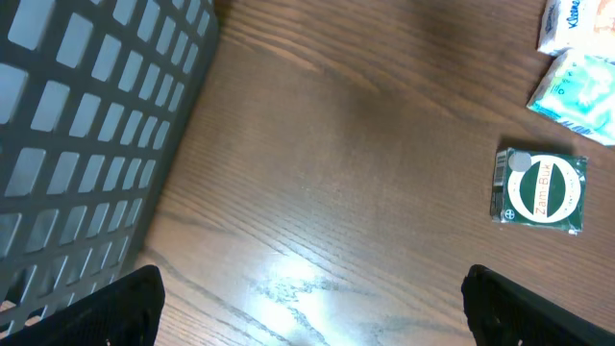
Q1. How far left/right, up/down and in/out from the fingertips is the teal packet at [573, 97], in centimetres? Return JSON. Count right and up and forward as positive.
A1. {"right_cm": 21.7, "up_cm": 1.7, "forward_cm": 18.5}

Q2. Is the green round-label Zam-Buk box at [539, 178] positioned to the left or right of the gripper in this frame? Return JSON.
A2. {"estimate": "right"}

Q3. please estimate depth for the green round-label Zam-Buk box at [539, 178]
Use centimetres. Return JSON.
A3. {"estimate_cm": 25.6}

